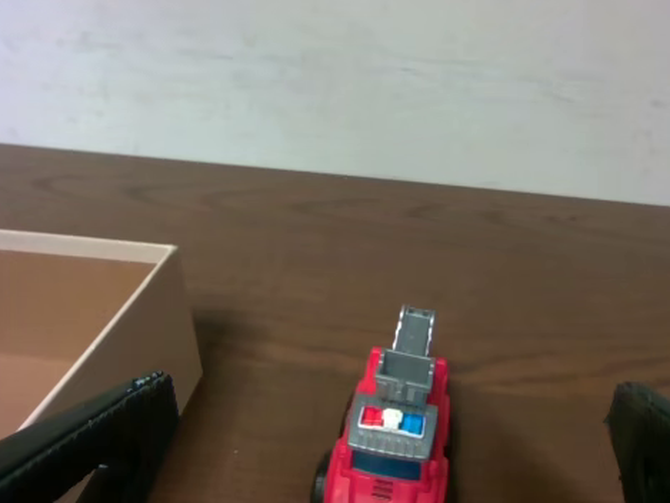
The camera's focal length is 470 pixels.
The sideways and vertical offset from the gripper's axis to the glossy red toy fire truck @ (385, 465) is 0.1 in left and 4.3 in down.
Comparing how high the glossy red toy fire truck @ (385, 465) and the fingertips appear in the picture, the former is lower.
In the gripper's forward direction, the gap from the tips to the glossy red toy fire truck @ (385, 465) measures 3.1 in.
